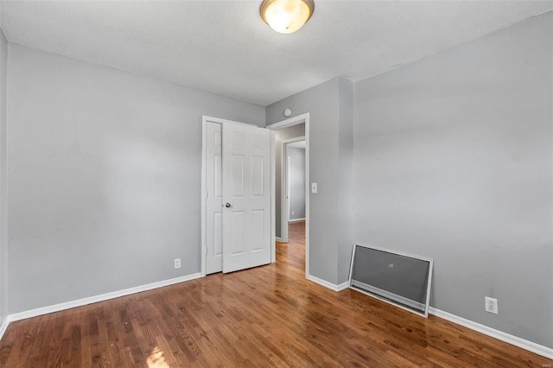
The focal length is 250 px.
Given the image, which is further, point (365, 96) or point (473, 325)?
point (365, 96)

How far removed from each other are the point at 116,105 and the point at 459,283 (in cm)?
394

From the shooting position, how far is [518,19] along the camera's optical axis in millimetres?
1959

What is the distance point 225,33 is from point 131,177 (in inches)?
74.7

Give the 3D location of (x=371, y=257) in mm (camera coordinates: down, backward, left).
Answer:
(877, -2965, -1134)

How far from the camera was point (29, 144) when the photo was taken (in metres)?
2.36

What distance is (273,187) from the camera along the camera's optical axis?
13.3ft

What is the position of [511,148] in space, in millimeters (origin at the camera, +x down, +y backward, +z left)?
(-291, -2027, -1904)

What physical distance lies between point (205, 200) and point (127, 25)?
6.85ft

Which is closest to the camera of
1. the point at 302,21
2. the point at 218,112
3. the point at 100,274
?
the point at 302,21

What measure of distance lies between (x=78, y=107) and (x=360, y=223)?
11.2ft

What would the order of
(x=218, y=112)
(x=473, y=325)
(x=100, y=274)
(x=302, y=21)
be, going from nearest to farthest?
(x=302, y=21)
(x=473, y=325)
(x=100, y=274)
(x=218, y=112)

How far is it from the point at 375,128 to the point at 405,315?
6.62ft

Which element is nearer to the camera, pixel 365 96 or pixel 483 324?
pixel 483 324

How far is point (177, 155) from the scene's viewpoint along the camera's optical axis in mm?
3240

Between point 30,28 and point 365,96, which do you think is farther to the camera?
point 365,96

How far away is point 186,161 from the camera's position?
3.31 meters

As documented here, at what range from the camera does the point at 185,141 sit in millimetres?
3309

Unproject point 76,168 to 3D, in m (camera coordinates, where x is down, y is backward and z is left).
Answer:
(-0.16, -2.57, 2.06)

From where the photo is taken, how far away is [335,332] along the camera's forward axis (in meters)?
2.12

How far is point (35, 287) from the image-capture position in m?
2.38

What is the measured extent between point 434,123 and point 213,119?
8.80ft

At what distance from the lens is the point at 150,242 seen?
3.02 metres
